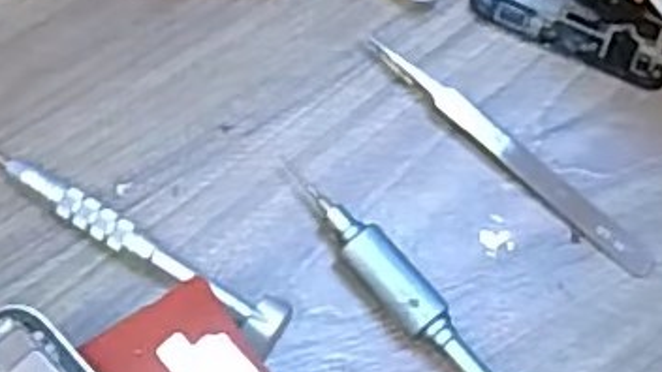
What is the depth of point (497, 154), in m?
0.344
